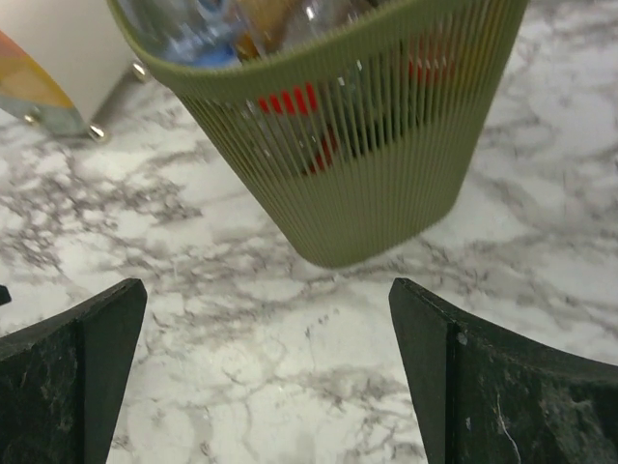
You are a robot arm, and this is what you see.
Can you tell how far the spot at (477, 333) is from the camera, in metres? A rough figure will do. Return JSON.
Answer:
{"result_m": 0.09}
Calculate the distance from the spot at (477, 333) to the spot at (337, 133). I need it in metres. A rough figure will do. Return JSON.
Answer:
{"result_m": 0.18}
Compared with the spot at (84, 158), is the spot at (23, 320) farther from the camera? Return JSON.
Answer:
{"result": false}
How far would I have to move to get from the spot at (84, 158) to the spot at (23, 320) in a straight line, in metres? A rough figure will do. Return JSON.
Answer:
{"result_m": 0.25}
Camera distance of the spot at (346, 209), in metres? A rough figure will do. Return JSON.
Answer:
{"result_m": 0.33}
